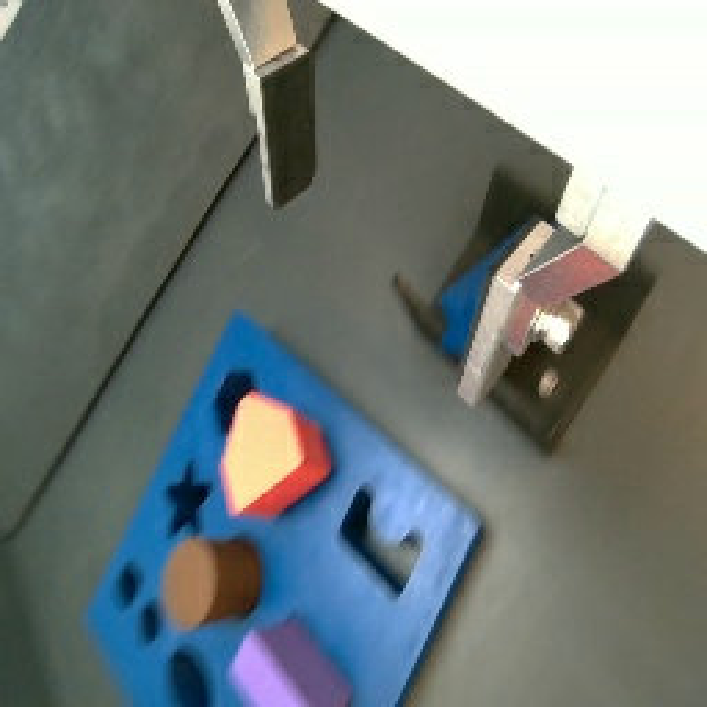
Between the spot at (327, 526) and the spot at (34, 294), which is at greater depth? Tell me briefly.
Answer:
the spot at (34, 294)
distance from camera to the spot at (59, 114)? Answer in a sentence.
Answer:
Its depth is about 41.1 cm.
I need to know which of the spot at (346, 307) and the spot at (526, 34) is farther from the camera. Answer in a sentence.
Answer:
The spot at (346, 307) is deeper.
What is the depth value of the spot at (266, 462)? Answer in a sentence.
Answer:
I'd say 26.2 cm.
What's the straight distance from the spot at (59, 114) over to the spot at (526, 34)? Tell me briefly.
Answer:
Best guess: 47.7 cm.
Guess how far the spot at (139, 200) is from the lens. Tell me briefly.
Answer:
44.4 cm, roughly.
